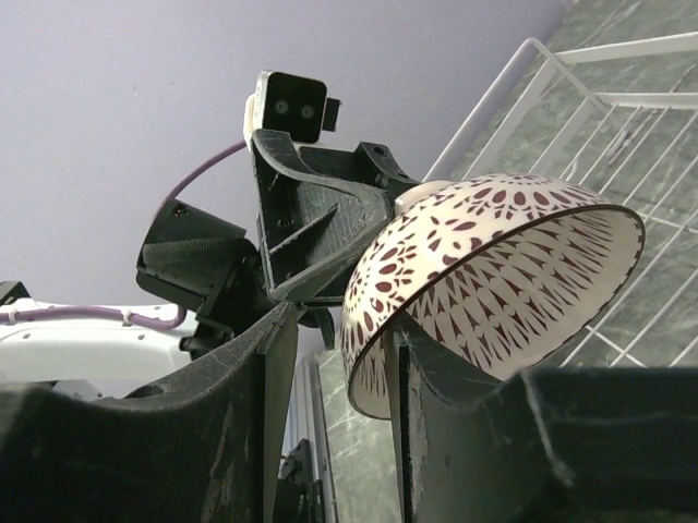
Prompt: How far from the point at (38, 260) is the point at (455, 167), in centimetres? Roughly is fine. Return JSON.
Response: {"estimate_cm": 67}

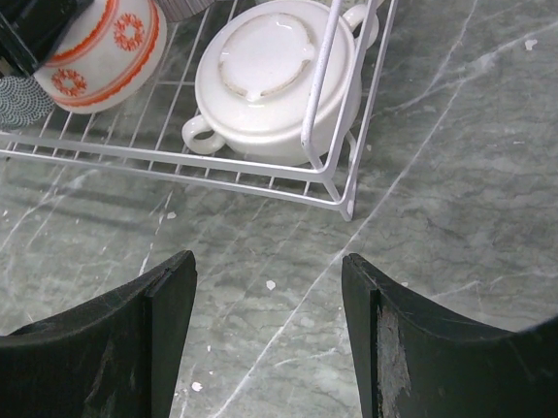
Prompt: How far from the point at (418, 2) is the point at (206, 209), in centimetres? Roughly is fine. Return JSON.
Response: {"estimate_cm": 25}

